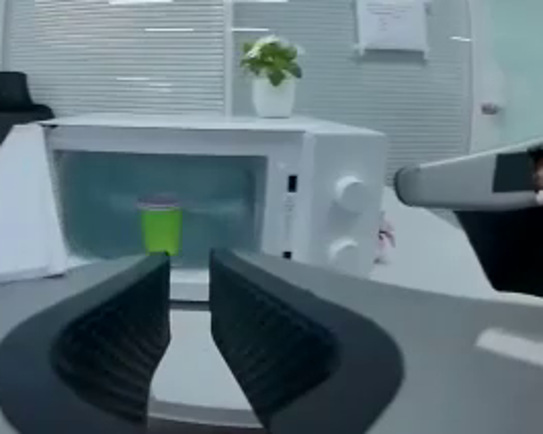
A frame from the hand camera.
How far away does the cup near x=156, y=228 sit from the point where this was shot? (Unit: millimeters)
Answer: The depth is 434mm.
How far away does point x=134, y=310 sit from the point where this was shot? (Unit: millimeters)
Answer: The depth is 101mm.
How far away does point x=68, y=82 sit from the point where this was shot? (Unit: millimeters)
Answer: The depth is 1033mm.
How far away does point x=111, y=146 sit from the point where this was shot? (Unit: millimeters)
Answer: The depth is 338mm.
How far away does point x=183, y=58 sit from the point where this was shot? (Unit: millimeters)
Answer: The depth is 1068mm.
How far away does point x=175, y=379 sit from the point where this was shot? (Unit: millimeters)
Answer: The depth is 340mm.
